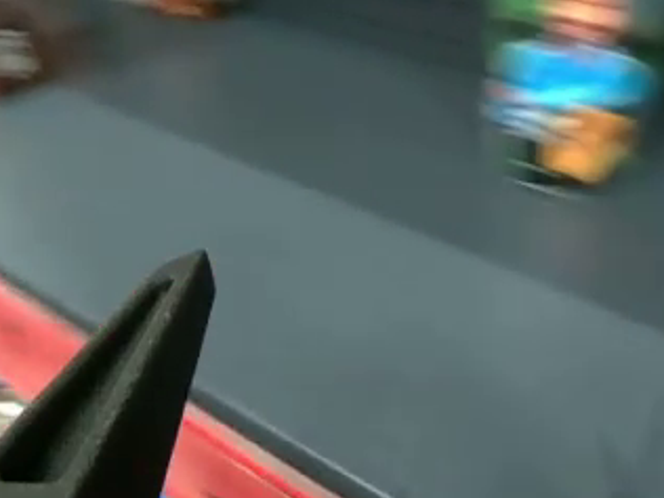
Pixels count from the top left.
Guess how far the spot at pixel 557,473 is from the lens.
22.7 cm
Is the spot at pixel 377,385 in front of the spot at pixel 64,293, as seen from the camera? Return a boolean.
True
Quick one: how much further out is the spot at pixel 78,122 than the spot at pixel 270,444?
18.0 cm
I'd like to know the distance between the spot at pixel 64,293 and the spot at pixel 78,122.
14.8 cm
